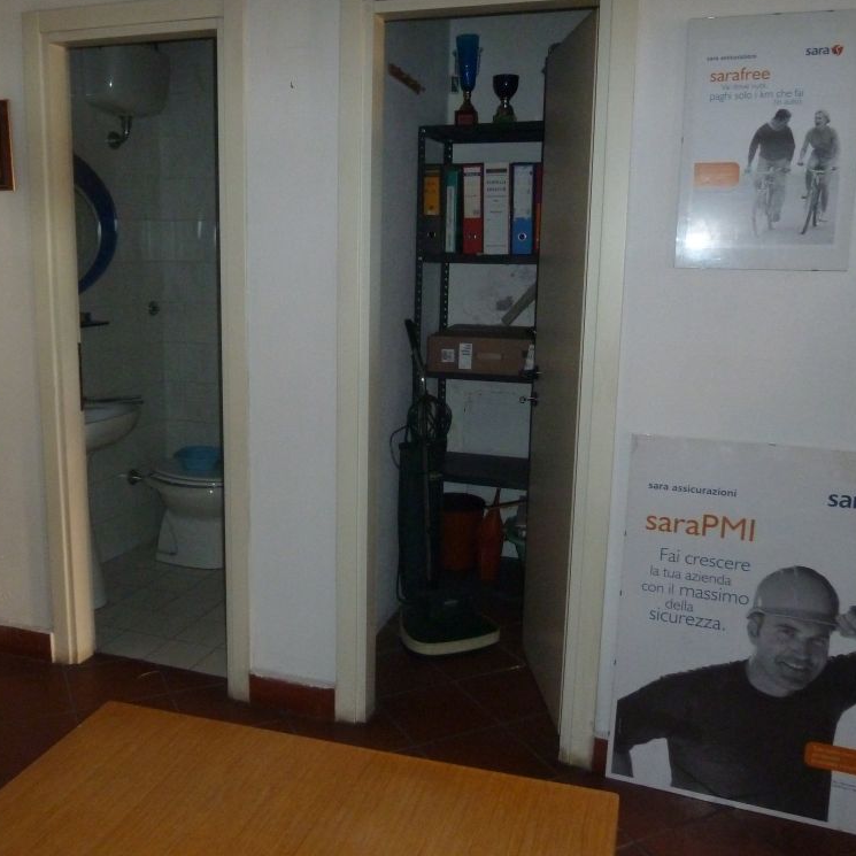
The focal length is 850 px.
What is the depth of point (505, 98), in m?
3.353
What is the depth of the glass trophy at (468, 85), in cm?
344.1
